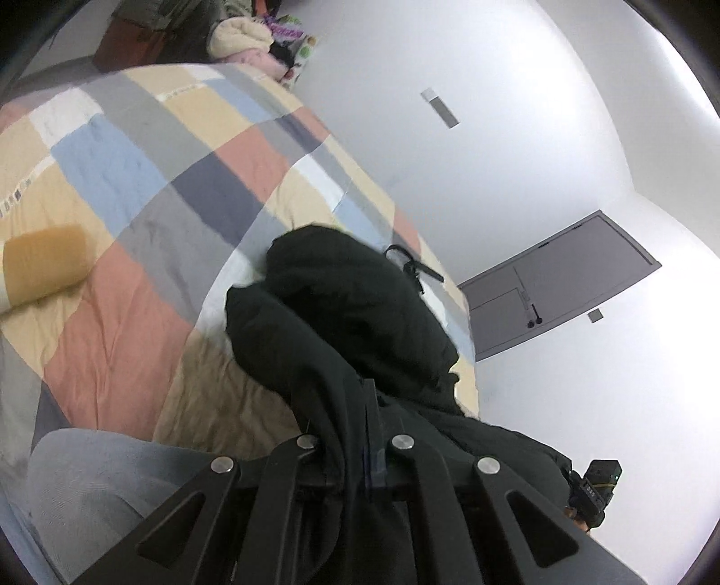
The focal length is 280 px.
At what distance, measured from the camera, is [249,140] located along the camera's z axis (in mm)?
590

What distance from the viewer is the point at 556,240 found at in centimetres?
188.0

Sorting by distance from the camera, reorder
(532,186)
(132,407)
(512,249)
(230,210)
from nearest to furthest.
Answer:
(132,407), (230,210), (532,186), (512,249)

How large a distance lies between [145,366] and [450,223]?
2.291m

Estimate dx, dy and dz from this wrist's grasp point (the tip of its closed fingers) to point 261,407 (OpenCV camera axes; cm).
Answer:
(-13.4, 9.5, 22.6)

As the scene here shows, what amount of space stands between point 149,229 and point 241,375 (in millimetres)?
262

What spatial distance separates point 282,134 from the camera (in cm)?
73.1

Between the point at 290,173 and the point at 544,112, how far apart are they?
2.061 meters

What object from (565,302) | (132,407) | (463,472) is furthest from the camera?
(565,302)

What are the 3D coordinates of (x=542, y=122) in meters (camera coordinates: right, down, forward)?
(1.405, -1.464, 1.355)

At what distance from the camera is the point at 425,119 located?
1.600 metres

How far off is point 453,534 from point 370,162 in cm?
223.8

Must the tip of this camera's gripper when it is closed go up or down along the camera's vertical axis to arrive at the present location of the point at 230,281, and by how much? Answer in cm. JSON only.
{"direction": "up", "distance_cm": 8.7}

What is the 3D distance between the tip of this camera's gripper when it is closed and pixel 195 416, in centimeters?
25.9

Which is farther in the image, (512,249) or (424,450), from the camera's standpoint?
(512,249)

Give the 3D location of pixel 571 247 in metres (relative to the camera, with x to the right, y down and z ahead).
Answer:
(1.740, -0.545, 1.707)

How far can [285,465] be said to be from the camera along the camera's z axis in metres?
0.073

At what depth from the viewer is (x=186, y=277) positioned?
341 mm

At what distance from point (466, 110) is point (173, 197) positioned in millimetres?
2025

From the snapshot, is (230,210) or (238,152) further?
(238,152)

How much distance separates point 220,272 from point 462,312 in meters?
1.217

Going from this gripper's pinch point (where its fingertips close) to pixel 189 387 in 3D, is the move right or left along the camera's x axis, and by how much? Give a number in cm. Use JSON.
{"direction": "left", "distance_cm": 20.6}

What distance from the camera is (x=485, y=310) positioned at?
2044 mm

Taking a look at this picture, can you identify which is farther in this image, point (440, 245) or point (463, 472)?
point (440, 245)

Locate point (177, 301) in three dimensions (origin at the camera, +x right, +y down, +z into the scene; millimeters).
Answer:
(-244, -17, 316)

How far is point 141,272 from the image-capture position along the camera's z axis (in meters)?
0.283

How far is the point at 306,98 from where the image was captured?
1599 millimetres
